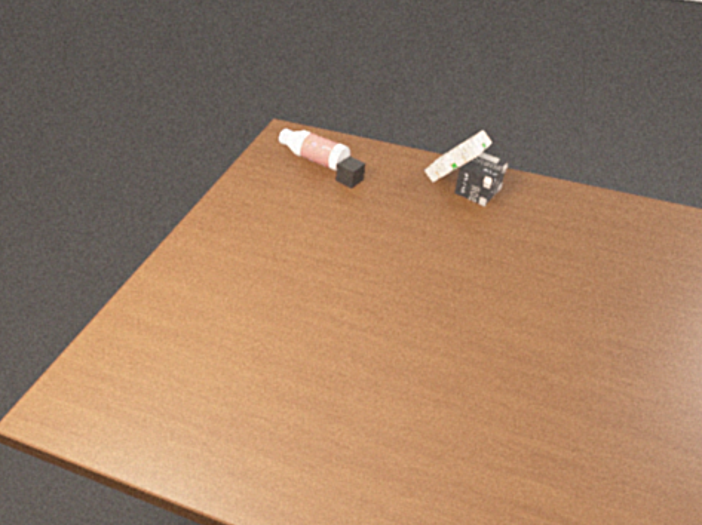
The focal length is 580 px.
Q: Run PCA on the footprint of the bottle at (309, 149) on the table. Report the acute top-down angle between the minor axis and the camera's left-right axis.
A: roughly 61°
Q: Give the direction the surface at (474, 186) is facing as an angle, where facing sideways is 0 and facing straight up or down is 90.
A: roughly 0°
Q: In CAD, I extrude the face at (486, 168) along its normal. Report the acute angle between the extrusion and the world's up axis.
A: roughly 1°
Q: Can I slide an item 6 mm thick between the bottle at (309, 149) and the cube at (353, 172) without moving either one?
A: yes
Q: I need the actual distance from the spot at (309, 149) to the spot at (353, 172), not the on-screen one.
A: roughly 117 mm
